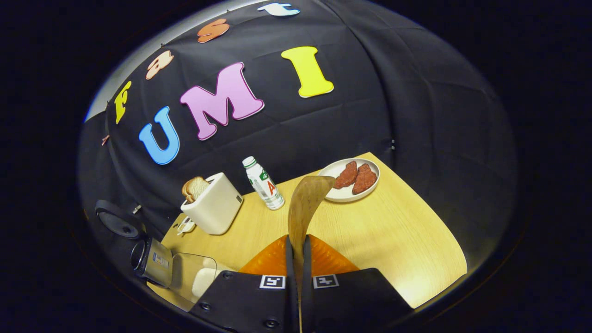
Query: The surface at x=193, y=93 or the surface at x=174, y=205: which one is farther away from the camera?
Result: The surface at x=174, y=205
Query: At what distance from the camera does the surface at x=280, y=173 appear?
Result: Approx. 28.5 in
Query: Please give distance of the surface at x=193, y=93 from the surface at x=280, y=173.
Result: Approx. 25.6 in
Query: Which is at less depth: the surface at x=267, y=179 or the surface at x=200, y=166?
Result: The surface at x=267, y=179
Query: How far is the surface at x=200, y=166 from the surface at x=356, y=196?
Result: Approx. 28.6 in
Query: Say whether the surface at x=221, y=163 is located less than 46 in from the camera that shot this. Reply YES or NO.
Result: YES
Query: what's the real distance the surface at x=174, y=205 to the surface at x=267, y=179
Result: Approx. 30.6 in
